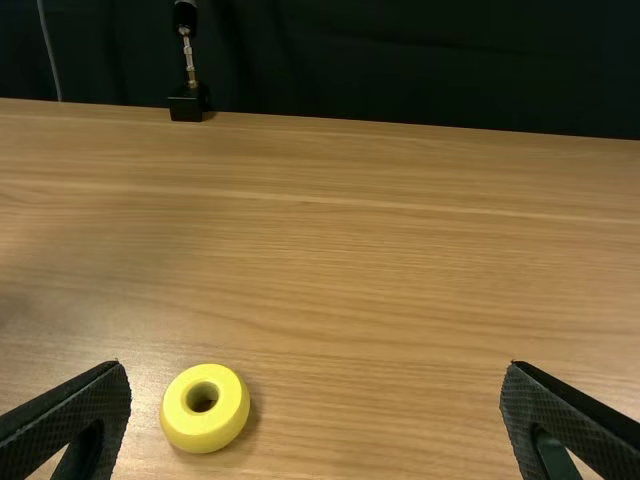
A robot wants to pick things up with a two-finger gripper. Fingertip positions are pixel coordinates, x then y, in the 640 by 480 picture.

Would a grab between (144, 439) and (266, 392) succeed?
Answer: Yes

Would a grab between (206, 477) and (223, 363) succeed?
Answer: Yes

